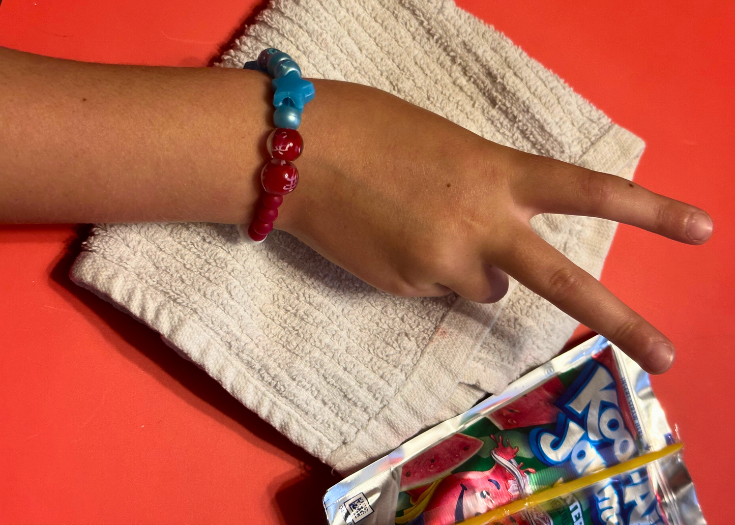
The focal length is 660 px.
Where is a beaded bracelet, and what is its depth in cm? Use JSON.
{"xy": [279, 138], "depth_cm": 23.0}
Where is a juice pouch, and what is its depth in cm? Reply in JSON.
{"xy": [532, 454], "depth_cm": 27.9}
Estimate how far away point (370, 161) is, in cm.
24.8
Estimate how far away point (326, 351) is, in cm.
27.5
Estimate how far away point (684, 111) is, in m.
0.327
